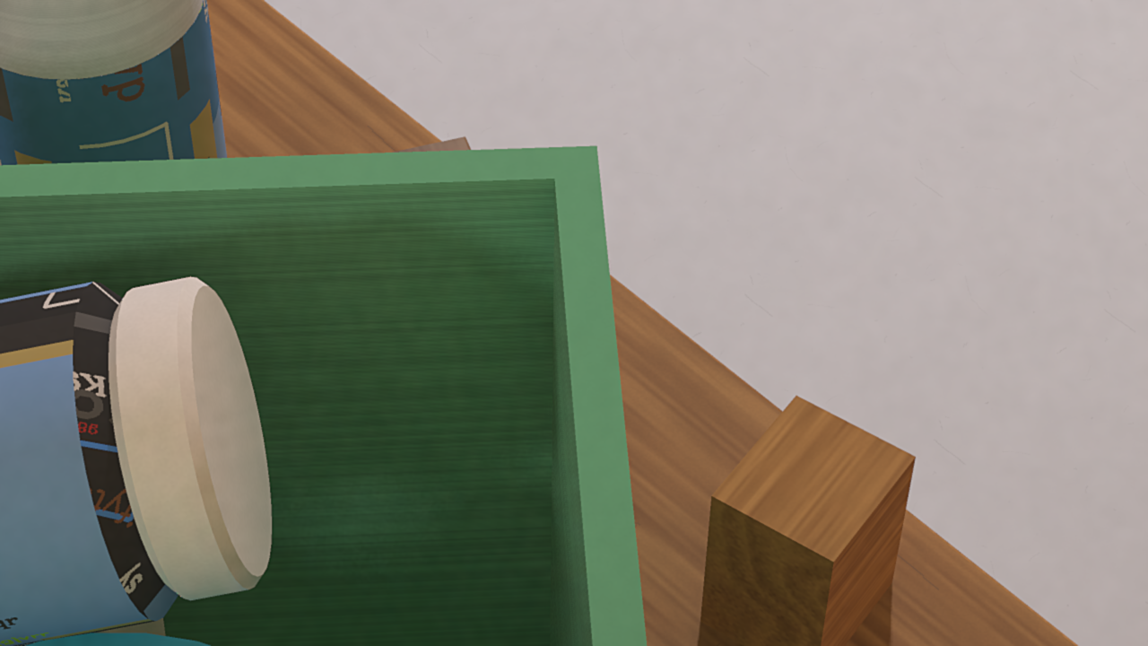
<question>how far between the jar seen at (x=125, y=458) and the block seen at (x=804, y=532)</question>
<answer>About 20.3 centimetres, straight-line.</answer>
<question>How far does the block seen at (x=804, y=532) lie from the point of view of this shot?</question>
<answer>Depth: 56.5 centimetres.</answer>
<question>What's the straight distance from the surface at (x=186, y=170) over to the surface at (x=522, y=172)?</question>
<answer>roughly 6.7 centimetres</answer>
<question>what is distance of the jar seen at (x=125, y=458) to the camera</question>
<answer>Looks like 41.3 centimetres.</answer>
<question>Say how far the surface at (x=236, y=247) is from the surface at (x=988, y=274).</question>
<answer>Approximately 142.0 centimetres.</answer>
